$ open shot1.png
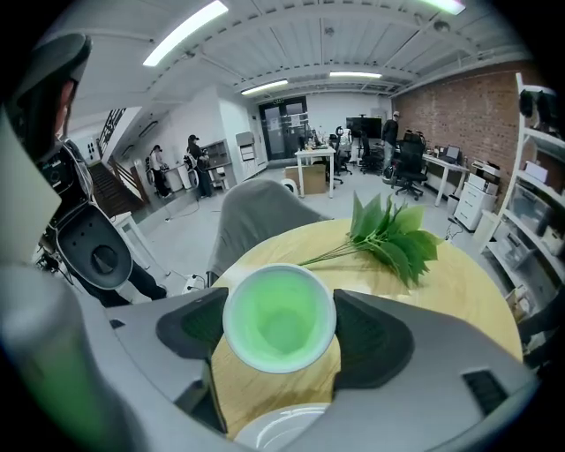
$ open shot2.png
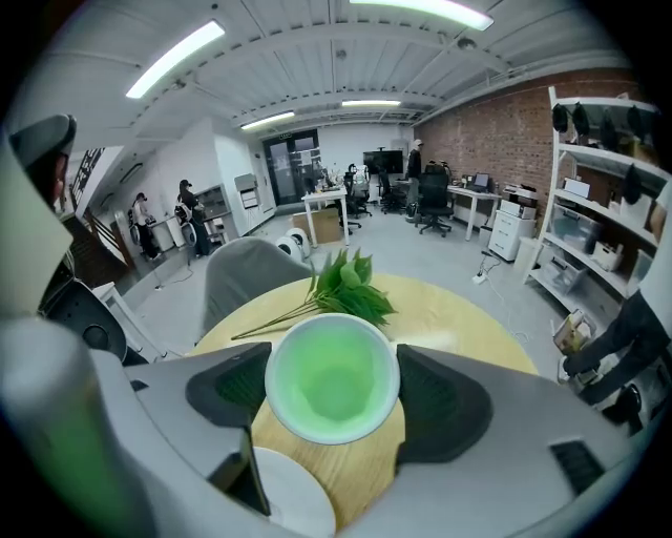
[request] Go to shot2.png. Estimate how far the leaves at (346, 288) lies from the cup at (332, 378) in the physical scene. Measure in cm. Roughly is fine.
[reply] about 16 centimeters
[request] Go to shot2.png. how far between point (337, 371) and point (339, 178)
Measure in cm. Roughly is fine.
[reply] about 445 centimeters
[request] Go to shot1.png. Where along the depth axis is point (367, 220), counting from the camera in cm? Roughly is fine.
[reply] about 20 centimeters
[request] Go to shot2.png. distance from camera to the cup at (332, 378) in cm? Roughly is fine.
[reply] about 10 centimeters
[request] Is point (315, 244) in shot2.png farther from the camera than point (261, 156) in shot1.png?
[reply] no
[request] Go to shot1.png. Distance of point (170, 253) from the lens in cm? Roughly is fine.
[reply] about 160 centimeters
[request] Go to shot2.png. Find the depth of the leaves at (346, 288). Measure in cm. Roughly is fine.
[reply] about 25 centimeters
